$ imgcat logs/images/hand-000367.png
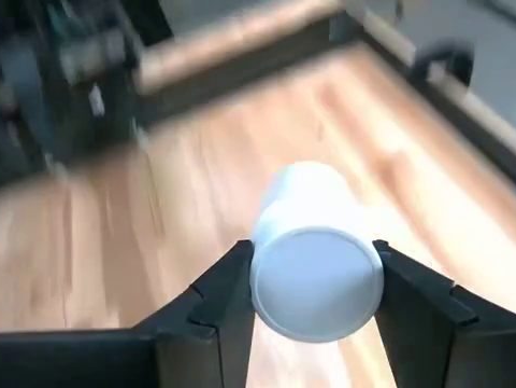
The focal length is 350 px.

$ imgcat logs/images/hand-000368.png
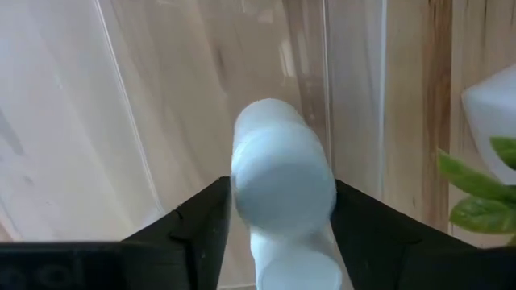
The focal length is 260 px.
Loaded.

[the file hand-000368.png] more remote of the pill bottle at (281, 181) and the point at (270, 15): the point at (270, 15)
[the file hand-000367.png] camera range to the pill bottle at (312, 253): 9 centimeters
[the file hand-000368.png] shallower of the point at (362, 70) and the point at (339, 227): the point at (339, 227)
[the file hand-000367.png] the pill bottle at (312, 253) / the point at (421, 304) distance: 3 centimeters
